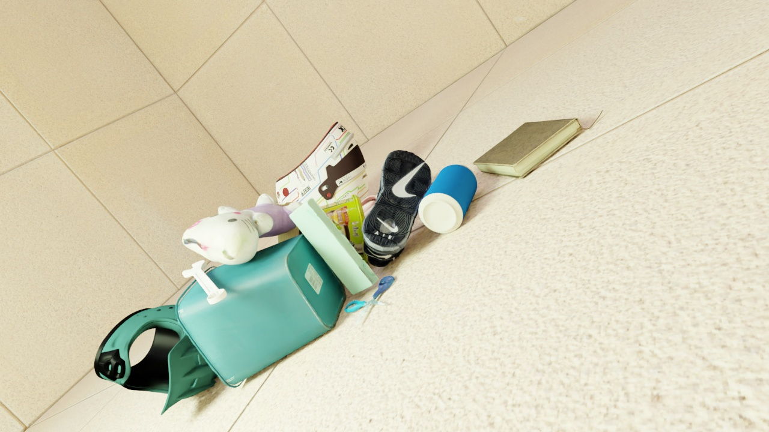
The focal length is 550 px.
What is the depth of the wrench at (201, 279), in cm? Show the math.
Edge pixels: (192, 264), (217, 302)
Physical size parallel to the image plane ≈ 7.9 cm
Size in the image = √((217 − 192)² + (302 − 264)²) = 45 px
Depth = focal length × physical size / size in the image = 550 × 7.9 / 45 = 96.6 cm
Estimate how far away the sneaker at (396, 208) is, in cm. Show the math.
Edge pixels: (413, 152), (374, 266)
Physical size parallel to the image plane ≈ 23.1 cm
Size in the image = √((413 − 374)² + (266 − 152)²) = 120 px
Depth = focal length × physical size / size in the image = 550 × 23.1 / 120 = 105.9 cm
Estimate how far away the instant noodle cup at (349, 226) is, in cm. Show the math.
Edge pixels: (322, 206), (366, 259)
Physical size parallel to the image plane ≈ 14.1 cm
Size in the image = √((366 − 322)² + (259 − 206)²) = 69 px
Depth = focal length × physical size / size in the image = 550 × 14.1 / 69 = 112.4 cm
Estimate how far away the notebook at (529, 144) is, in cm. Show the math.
Edge pixels: (474, 163), (585, 128)
Physical size parallel to the image plane ≈ 22.2 cm
Size in the image = √((585 − 474)² + (163 − 128)²) = 116 px
Depth = focal length × physical size / size in the image = 550 × 22.2 / 116 = 105.3 cm
